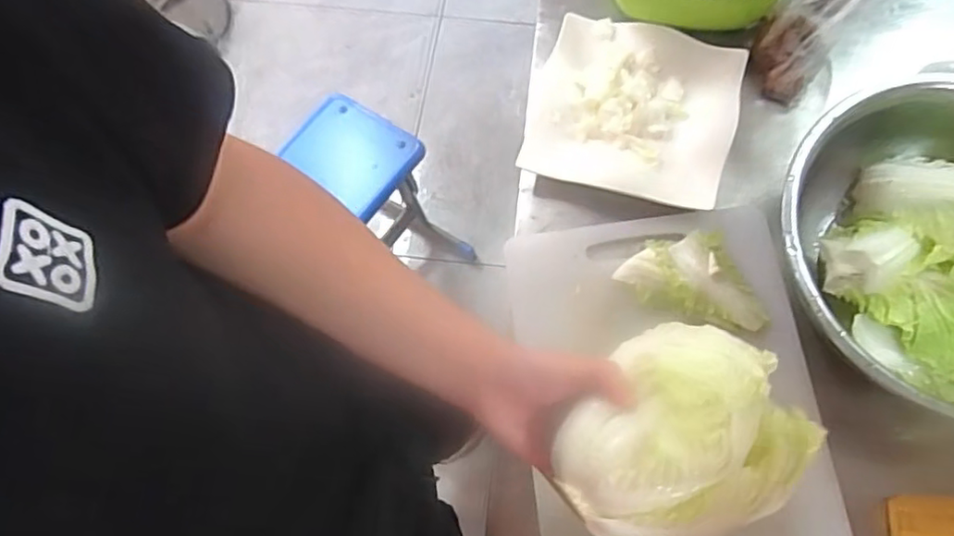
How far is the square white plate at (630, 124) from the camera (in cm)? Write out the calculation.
Edge pixels: (530, 85), (736, 133)
Actual size: about 26.5 cm
Size in pixels = sqrt((736 - 530)^2 + (133 - 85)^2) = 212 px
Focal length: about 600 px
Distance from the camera = focal length * actual size / size in pixels = 600 * 26.5 / 212 = 75.0 cm
